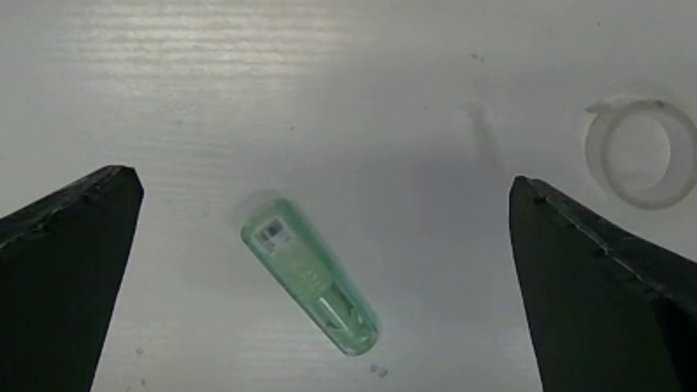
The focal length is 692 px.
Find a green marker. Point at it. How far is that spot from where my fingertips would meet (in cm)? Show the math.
Where the fingertips would meet: pixel (319, 187), depth ≈ 14.9 cm
Green marker: pixel (307, 277), depth ≈ 32.3 cm
Forward = object depth - fingertip depth = 32.3 - 14.9 = 17.4 cm
Right of the fingertips ≈ -1.2 cm
Down from the fingertips ≈ 6.1 cm
Total distance = √(forward² + right² + down²) = √(17.4² + (-1.2)² + 6.1²) = 18.5 cm
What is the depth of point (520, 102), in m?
0.33
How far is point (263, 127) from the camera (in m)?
0.33
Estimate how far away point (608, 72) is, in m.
0.33
